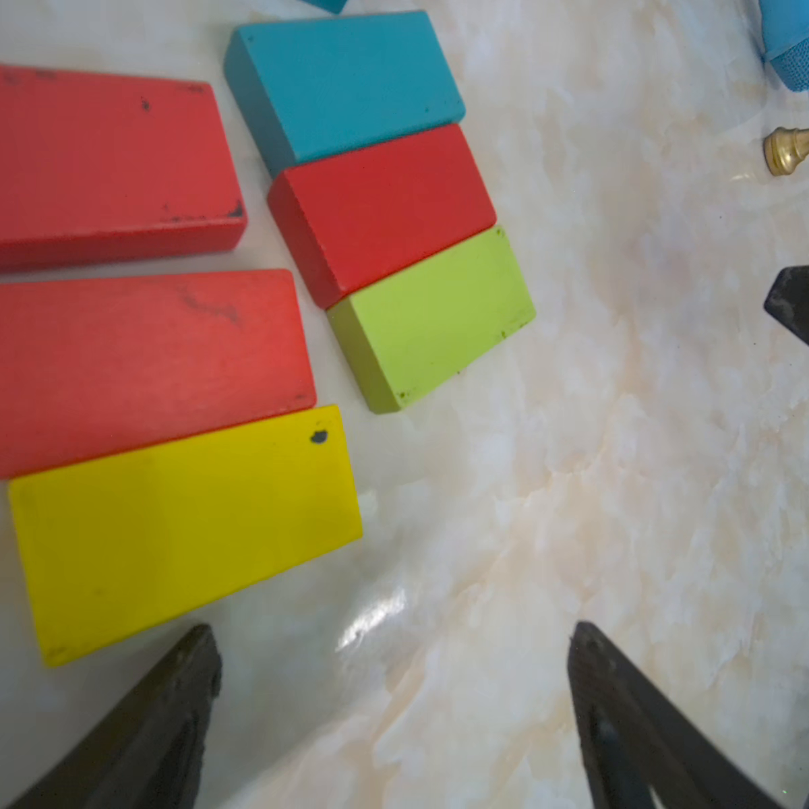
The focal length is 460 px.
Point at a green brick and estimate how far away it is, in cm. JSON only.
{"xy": [413, 327], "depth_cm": 11.6}
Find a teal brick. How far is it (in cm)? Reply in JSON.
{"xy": [337, 85], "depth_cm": 11.0}
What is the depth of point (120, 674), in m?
0.09
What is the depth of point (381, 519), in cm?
12.3
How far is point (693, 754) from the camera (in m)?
0.06
